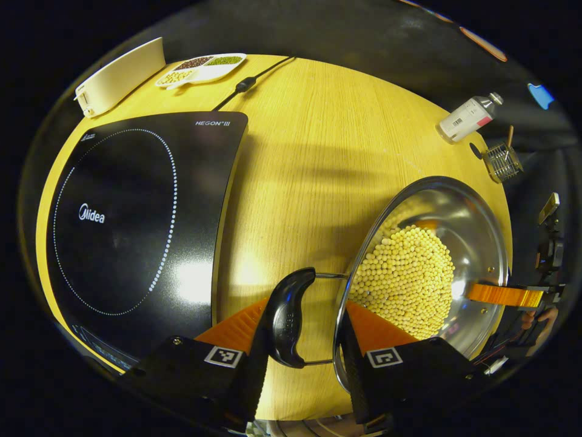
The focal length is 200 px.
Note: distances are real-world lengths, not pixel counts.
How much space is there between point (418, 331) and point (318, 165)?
27.3 centimetres

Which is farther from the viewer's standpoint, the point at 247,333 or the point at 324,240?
the point at 324,240

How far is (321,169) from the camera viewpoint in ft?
0.752

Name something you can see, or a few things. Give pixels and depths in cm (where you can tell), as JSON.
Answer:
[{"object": "steel pot", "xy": [464, 219], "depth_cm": 17.1}, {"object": "black induction cooktop", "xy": [142, 219], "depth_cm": 13.7}, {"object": "wire basket", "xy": [503, 162]}, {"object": "white appliance", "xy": [119, 76]}, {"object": "wooden table", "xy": [307, 158], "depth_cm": 23.0}, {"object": "bottle", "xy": [467, 119]}]

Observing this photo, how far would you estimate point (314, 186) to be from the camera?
0.735 feet

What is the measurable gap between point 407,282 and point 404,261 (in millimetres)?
29

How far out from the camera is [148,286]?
12.4cm

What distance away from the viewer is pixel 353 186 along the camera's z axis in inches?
8.98

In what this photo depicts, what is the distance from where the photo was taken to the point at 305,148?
233mm

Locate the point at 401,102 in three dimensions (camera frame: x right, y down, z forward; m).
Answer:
(0.229, -0.288, 0.295)

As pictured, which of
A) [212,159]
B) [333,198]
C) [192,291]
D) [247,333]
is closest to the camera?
[247,333]

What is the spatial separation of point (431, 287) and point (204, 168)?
29.1 centimetres

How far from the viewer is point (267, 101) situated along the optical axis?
244 millimetres

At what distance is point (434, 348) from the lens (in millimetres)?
50

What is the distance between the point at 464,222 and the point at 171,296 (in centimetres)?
32.8

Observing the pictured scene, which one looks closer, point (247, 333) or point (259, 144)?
point (247, 333)

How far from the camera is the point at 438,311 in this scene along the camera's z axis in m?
0.174

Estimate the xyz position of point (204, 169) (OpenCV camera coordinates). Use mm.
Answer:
(-77, -49, 154)
